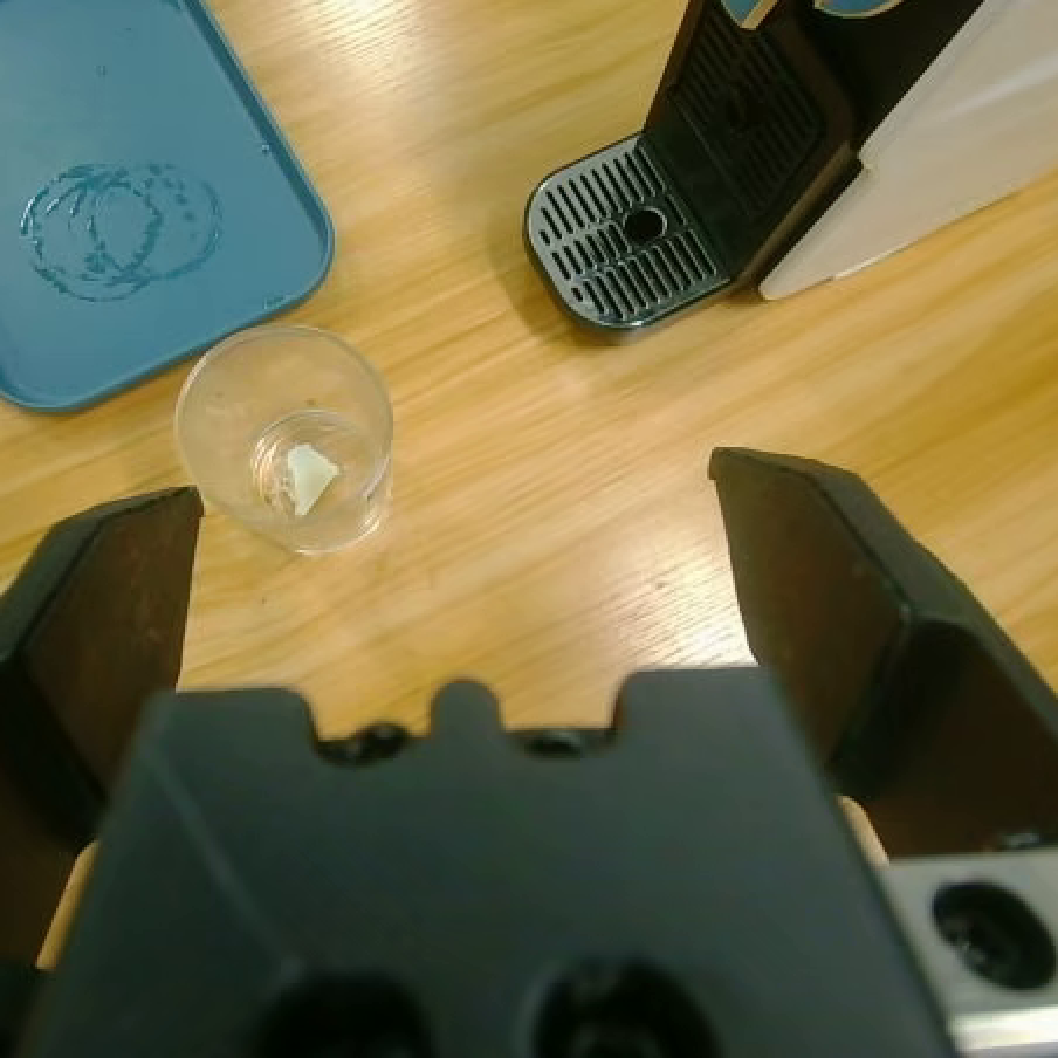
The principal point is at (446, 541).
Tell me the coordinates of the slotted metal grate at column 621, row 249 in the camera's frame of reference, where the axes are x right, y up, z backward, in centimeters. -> (8.0, 13.3, -31.6)
